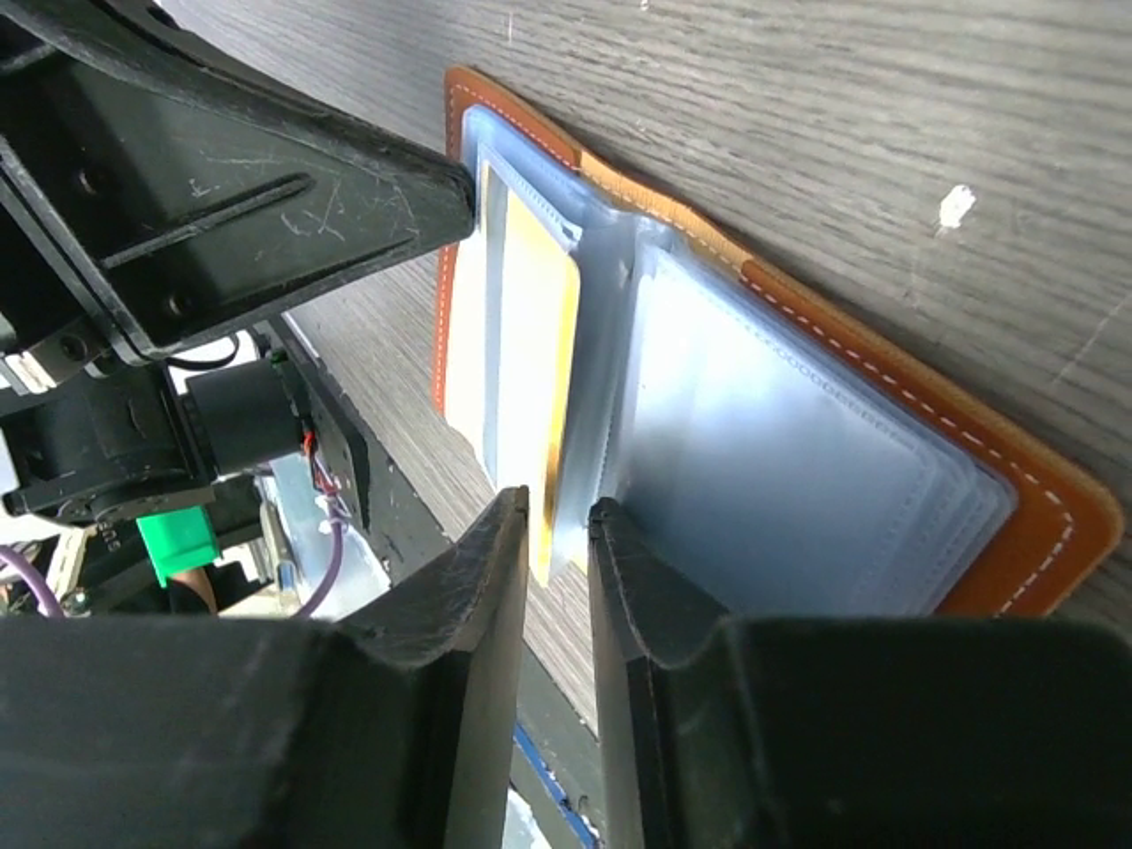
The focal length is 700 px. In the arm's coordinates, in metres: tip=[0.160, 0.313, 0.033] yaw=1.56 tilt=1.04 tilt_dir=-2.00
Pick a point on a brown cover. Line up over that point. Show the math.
Brown cover: pixel (1067, 522)
Going straight down, the gripper lands at: (555, 507)
Offset right in the image ≈ 0.082 m
Offset up in the image ≈ 0.041 m (measured parallel to the ground, though from here the point appears below the landing spot)
Image right, in the arm's axes = (cos(yaw), sin(yaw)) = (cos(1.56), sin(1.56)) = (0.011, 1.000)
Image up, in the arm's axes = (-sin(yaw), cos(yaw)) = (-1.000, 0.011)
Move = offset right · image right + offset up · image up = 0.082 · (0.011, 1.000) + 0.041 · (-1.000, 0.011) = (-0.040, 0.082) m
New position = tip + move = (0.160, 0.313) + (-0.040, 0.082) = (0.120, 0.395) m
Distance to move = √((-0.040)² + 0.082²) = 0.091 m
Already lined up (within 0.02 m)? 0.091 ≥ 0.02, so no
